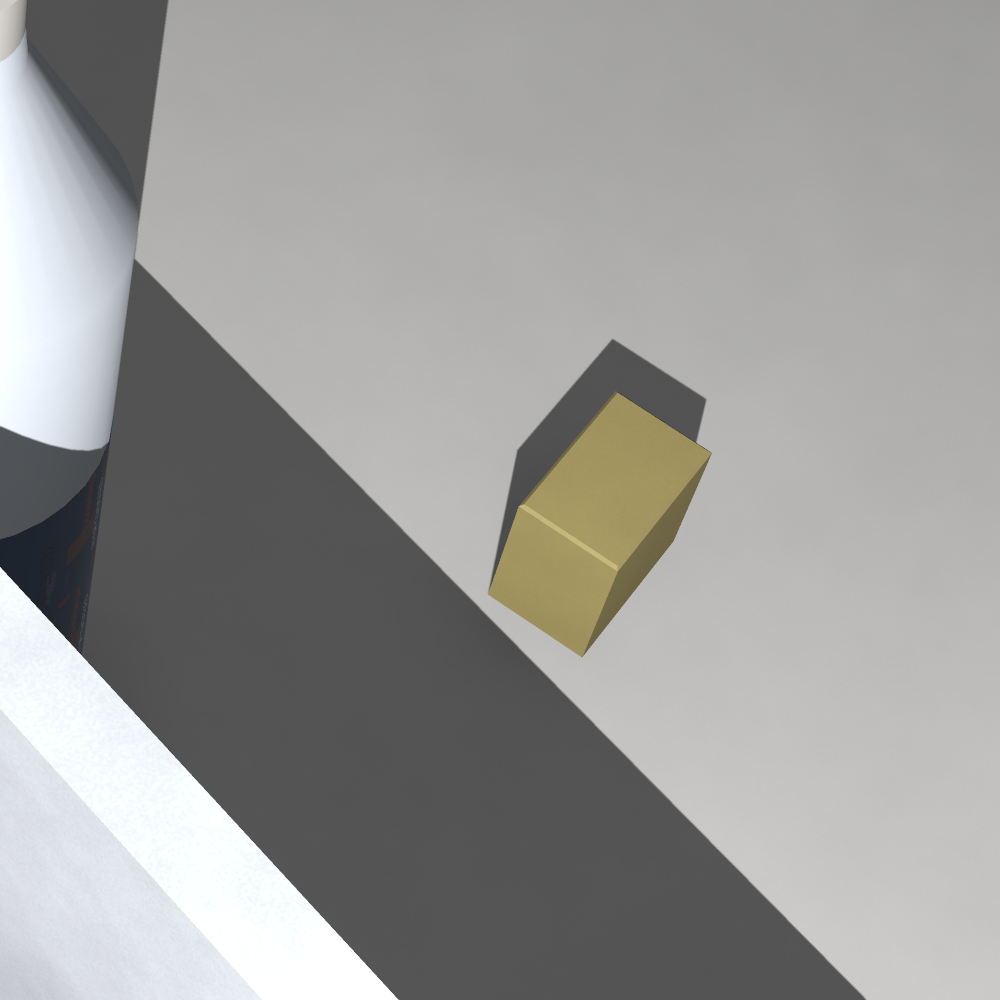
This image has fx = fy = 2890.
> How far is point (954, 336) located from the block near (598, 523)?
198 mm
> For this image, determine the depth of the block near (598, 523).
867 mm
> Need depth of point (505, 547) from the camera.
885 mm
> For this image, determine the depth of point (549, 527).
864 mm
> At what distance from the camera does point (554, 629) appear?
900 mm
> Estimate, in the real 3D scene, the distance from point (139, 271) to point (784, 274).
224 mm
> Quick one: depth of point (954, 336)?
1004 mm
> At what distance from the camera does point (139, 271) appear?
954 mm
